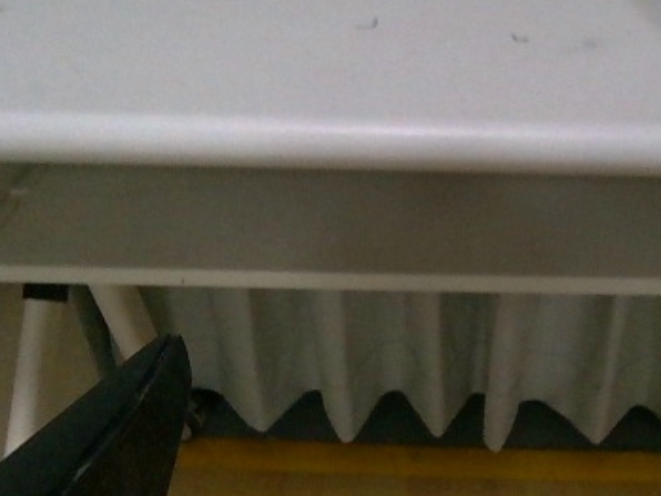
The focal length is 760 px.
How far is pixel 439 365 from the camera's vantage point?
91.7 centimetres

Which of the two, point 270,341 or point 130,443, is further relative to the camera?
point 270,341

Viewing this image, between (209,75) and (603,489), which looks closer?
(209,75)

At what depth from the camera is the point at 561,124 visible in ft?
1.125

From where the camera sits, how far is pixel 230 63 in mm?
417

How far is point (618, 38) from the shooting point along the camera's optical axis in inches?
16.62

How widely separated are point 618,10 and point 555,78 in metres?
0.116

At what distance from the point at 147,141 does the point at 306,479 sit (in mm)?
680

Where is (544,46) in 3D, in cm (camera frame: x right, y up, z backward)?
(12.3, 11.6, -41.9)

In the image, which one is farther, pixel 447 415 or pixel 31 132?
pixel 447 415

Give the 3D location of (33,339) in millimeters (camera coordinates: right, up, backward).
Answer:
(-260, -79, -708)

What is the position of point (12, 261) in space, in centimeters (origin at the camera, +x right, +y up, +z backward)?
(-22.8, -0.8, -57.5)

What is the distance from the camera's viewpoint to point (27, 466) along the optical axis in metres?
0.080

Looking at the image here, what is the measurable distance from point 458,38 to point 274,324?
568mm

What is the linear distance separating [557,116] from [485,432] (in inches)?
26.44

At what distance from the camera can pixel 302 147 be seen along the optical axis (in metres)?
0.346

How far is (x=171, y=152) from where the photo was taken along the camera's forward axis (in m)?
0.356

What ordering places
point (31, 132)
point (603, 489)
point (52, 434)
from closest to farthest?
1. point (52, 434)
2. point (31, 132)
3. point (603, 489)

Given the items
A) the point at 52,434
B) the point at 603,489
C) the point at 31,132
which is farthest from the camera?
the point at 603,489

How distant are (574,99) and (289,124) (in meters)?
0.142

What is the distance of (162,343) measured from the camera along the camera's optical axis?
9.8 centimetres

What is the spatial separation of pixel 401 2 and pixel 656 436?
0.700m

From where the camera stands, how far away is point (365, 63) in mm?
408
